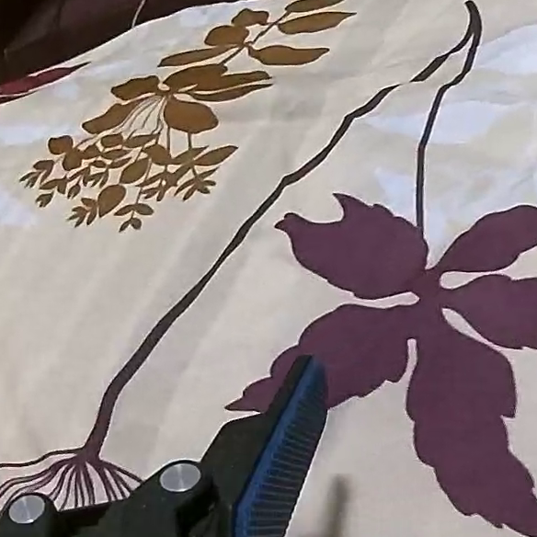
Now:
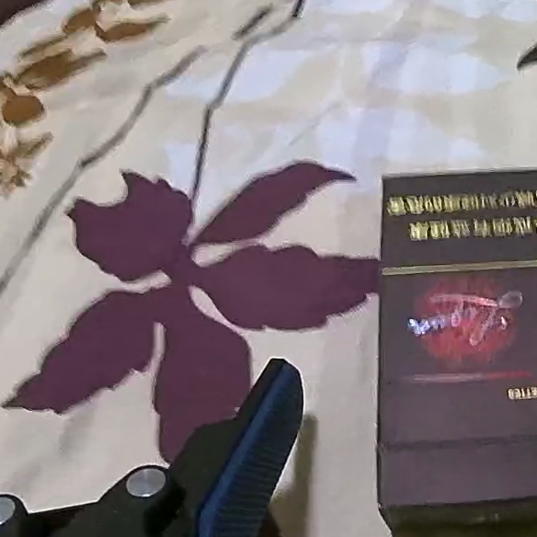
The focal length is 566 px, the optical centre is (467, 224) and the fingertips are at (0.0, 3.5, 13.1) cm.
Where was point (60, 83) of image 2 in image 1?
[229, 96]
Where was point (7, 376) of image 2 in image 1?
[223, 377]
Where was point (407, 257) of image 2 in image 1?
out of view
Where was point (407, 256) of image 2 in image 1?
out of view
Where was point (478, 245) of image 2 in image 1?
out of view
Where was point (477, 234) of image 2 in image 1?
out of view
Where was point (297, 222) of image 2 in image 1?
[534, 258]
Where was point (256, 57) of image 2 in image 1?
[451, 103]
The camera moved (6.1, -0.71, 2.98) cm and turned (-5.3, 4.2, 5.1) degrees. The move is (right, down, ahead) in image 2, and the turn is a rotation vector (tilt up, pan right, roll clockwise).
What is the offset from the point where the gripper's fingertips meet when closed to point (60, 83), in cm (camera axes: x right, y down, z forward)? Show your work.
In image 1: (229, 96)
Lens distortion: too large to triangulate
Depth by eye: about 24.0 cm
Right of the camera: about -22.0 cm
Down from the camera: about -7.6 cm
From the fingertips = (right, down, depth) - fingertips = (-22.0, -7.6, 24.0) - (0.0, 3.5, 13.1) = (-22.0, -11.1, 10.9) cm
Would the fingertips close on that exact spot? no
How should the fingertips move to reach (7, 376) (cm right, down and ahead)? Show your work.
In image 1: (223, 377)
Lens distortion: too large to triangulate
Depth by eye: about 13.0 cm
Right of the camera: about -14.6 cm
Down from the camera: about 4.8 cm
From the fingertips = (right, down, depth) - fingertips = (-14.6, 4.8, 13.0) - (0.0, 3.5, 13.1) = (-14.6, 1.3, -0.1) cm
Would the fingertips close on that exact spot? no
